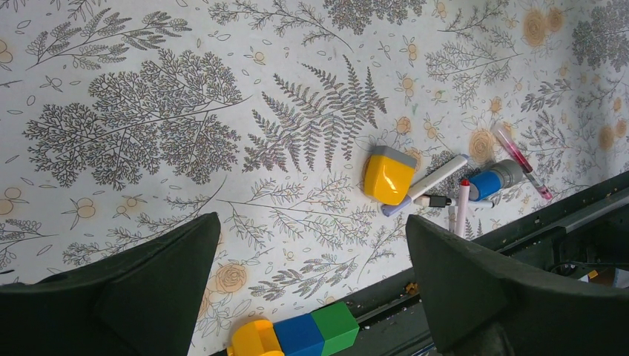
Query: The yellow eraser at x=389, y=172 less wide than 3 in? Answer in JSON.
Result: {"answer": true}
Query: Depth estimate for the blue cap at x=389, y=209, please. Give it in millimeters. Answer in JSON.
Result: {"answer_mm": 327}
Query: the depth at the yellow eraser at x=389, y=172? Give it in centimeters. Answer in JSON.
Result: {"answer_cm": 30.6}
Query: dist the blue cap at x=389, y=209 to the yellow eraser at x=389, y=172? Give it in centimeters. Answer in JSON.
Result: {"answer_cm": 4.3}
